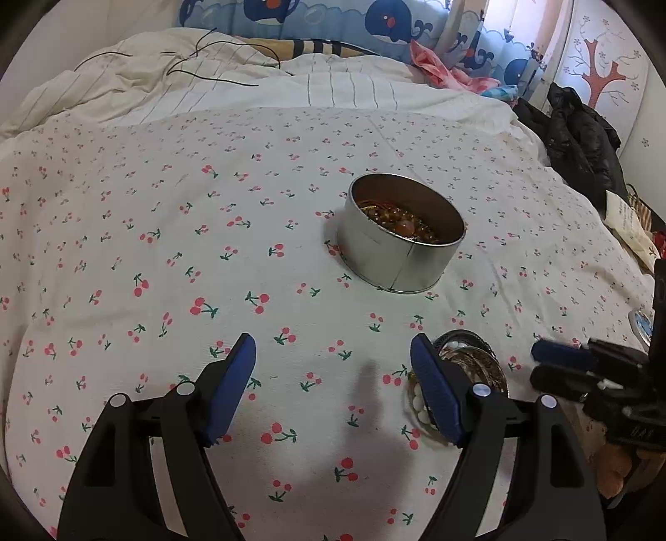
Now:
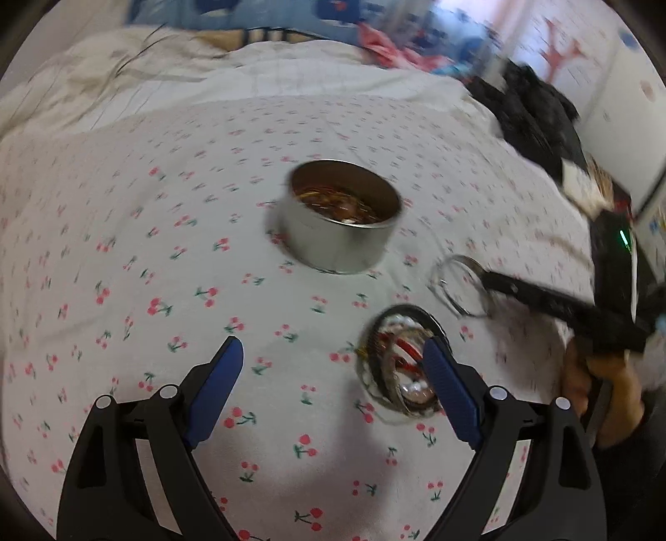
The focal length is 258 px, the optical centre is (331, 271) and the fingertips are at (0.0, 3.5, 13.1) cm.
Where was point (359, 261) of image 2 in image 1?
[417, 281]
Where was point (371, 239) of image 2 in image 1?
[432, 259]
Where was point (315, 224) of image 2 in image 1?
[380, 238]
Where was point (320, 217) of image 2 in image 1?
[386, 231]
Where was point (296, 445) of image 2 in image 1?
[337, 468]
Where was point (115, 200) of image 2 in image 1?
[164, 193]
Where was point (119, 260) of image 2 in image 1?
[163, 253]
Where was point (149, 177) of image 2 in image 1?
[200, 174]
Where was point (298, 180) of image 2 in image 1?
[357, 193]
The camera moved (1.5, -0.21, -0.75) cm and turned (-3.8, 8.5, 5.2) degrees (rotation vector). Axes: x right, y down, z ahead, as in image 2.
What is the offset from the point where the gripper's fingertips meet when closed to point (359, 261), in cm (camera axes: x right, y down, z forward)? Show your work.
Same point in image 1: (417, 281)
Lens distortion: too large to triangulate
Estimated depth ≈ 19.8 cm
Right of the camera = (x - centre x) * depth / focal length = (359 - 331) * 19.8 / 258 = 2.1 cm
Down from the camera = (y - centre y) * depth / focal length = (261 - 271) * 19.8 / 258 = -0.8 cm
From the fingertips = (right, down, depth) - fingertips = (2.1, -0.8, 19.8) - (0.0, 3.5, 13.1) = (2.1, -4.3, 6.7) cm
Between the fingers? no
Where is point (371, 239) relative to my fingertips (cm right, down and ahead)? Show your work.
Same point in image 1: (432, 259)
Lens distortion: too large to triangulate
Estimated depth ≈ 18.4 cm
Right of the camera = (x - centre x) * depth / focal length = (371 - 331) * 18.4 / 258 = 2.9 cm
Down from the camera = (y - centre y) * depth / focal length = (239 - 271) * 18.4 / 258 = -2.3 cm
From the fingertips = (right, down, depth) - fingertips = (2.9, -2.3, 18.4) - (0.0, 3.5, 13.1) = (2.9, -5.8, 5.3) cm
Between the fingers? no
